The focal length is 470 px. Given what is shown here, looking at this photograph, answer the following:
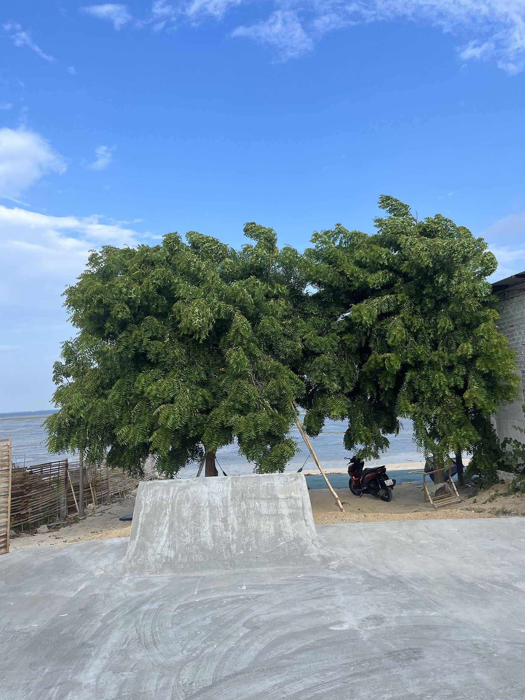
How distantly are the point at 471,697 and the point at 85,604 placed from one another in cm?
346

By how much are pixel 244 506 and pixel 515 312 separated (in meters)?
7.09

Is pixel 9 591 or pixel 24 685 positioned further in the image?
pixel 9 591

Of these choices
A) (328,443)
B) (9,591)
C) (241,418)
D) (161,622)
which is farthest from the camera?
(328,443)

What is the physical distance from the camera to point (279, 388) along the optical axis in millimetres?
8261

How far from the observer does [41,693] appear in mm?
3138

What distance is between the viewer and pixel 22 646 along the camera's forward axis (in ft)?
12.6

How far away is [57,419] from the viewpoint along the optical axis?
9107 mm

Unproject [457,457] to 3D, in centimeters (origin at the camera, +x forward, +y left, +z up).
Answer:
(1202, -494, -272)

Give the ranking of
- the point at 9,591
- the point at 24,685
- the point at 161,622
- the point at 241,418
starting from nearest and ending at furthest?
1. the point at 24,685
2. the point at 161,622
3. the point at 9,591
4. the point at 241,418

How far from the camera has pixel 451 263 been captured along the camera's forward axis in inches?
345

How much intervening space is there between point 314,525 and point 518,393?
228 inches

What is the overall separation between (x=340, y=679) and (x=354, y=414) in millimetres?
6975

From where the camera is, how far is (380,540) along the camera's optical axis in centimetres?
593

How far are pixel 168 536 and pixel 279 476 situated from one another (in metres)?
1.65

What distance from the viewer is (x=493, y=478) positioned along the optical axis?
32.4 feet

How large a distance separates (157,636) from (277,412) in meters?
4.64

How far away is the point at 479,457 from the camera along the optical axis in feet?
33.0

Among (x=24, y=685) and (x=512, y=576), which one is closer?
(x=24, y=685)

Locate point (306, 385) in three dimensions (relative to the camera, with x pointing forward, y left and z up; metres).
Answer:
(10.26, -0.95, -0.76)

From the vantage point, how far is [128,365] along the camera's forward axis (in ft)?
28.9

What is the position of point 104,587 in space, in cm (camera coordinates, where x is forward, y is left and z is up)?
(499, 167, -250)
